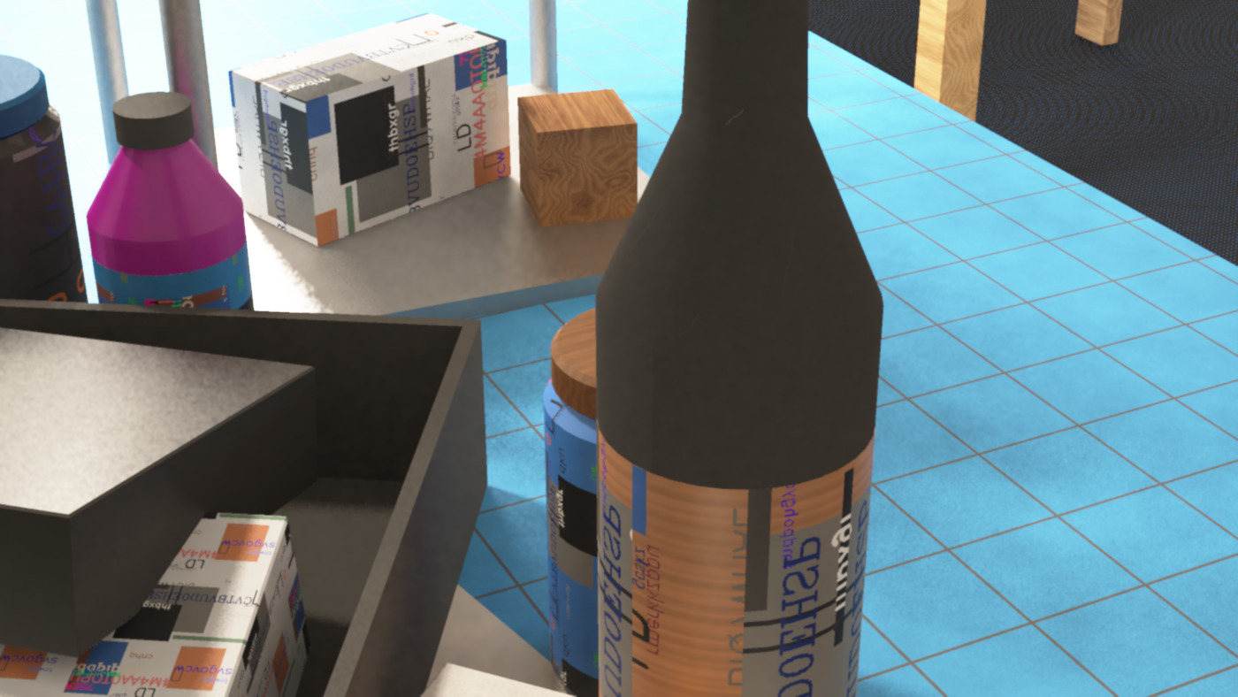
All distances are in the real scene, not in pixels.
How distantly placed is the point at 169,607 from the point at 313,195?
1.312 ft

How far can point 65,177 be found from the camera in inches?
31.13

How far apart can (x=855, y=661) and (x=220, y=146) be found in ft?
2.08

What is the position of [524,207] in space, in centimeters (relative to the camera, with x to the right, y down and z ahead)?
(-4.9, -7.4, 98.5)

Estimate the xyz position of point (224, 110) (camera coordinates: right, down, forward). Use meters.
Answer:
(-0.239, -0.144, 1.139)

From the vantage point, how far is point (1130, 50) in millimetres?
3664

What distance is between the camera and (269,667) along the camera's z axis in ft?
1.88

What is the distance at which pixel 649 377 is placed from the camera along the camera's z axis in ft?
1.56

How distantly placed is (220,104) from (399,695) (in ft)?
2.06

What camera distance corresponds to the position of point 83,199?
3.350 feet

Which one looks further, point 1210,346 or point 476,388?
point 1210,346

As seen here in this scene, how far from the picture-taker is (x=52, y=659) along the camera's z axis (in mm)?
544

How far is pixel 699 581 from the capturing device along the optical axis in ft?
1.63

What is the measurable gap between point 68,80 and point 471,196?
1.117 feet

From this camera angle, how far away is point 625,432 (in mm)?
491

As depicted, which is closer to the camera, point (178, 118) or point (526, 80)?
point (178, 118)

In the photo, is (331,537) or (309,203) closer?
(331,537)
